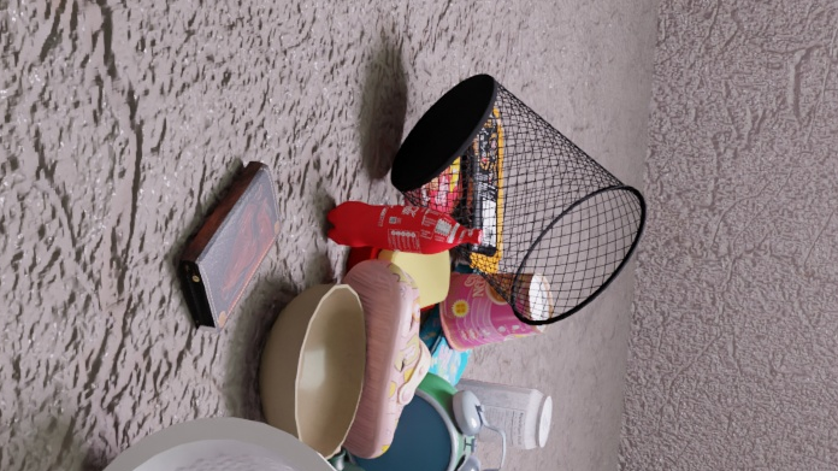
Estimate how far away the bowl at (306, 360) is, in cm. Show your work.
Edge pixels: (345, 285), (321, 455)
Physical size across the view ≈ 14.6 cm
Size in the image = √((345 - 321)² + (455 - 285)²) = 172 px
Focal length ≈ 1100 px
Distance = focal length × physical size / size in the image = 1100 × 14.6 / 172 = 93.4 cm
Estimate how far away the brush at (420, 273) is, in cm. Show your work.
Edge pixels: (347, 267), (450, 271)
Physical size across the view ≈ 10.5 cm
Size in the image = √((450 - 347)² + (271 - 267)²) = 103 px
Distance = focal length × physical size / size in the image = 1100 × 10.5 / 103 = 112.1 cm
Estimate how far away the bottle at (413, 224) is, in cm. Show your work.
Edge pixels: (327, 221), (482, 235)
Physical size across the view ≈ 13.9 cm
Size in the image = √((482 - 327)² + (235 - 221)²) = 156 px
Distance = focal length × physical size / size in the image = 1100 × 13.9 / 156 = 98.0 cm
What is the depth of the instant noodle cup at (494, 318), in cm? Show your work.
Edge pixels: (441, 327), (542, 327)
Physical size across the view ≈ 11.8 cm
Size in the image = 542 - 441 = 101 px
Distance = focal length × physical size / size in the image = 1100 × 11.8 / 101 = 128.5 cm
